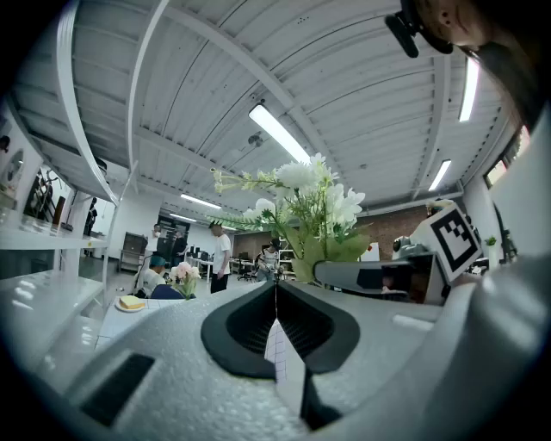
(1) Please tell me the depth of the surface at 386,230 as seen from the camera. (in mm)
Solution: Roughly 3459 millimetres
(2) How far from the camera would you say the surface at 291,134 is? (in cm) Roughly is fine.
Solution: Roughly 146 centimetres
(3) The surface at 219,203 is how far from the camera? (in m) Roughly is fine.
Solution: Roughly 4.46 metres
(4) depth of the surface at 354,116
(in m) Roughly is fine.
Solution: Roughly 1.37 metres
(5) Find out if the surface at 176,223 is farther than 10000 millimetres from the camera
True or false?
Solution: False
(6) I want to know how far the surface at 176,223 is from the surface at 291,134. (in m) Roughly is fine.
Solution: Roughly 5.18 metres
